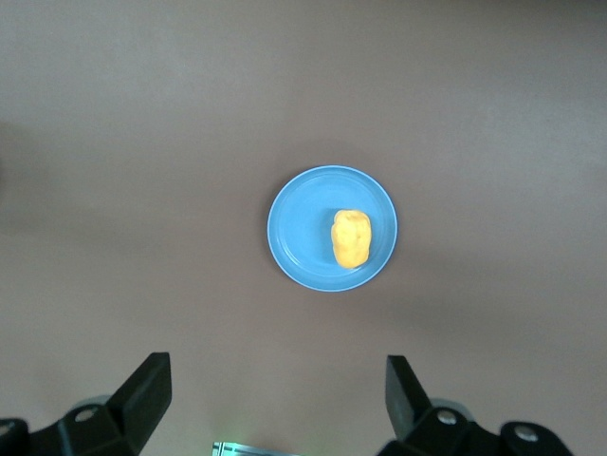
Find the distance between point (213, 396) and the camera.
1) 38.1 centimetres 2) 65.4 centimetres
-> 2
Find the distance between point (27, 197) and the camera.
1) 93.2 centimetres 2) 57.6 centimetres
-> 2
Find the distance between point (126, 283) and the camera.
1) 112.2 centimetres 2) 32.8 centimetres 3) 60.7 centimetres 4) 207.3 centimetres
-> 3
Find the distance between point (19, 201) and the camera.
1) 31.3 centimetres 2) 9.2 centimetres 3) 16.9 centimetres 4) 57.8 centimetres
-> 4
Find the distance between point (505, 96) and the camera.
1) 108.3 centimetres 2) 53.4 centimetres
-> 2
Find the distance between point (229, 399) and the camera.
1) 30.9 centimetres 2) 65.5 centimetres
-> 2
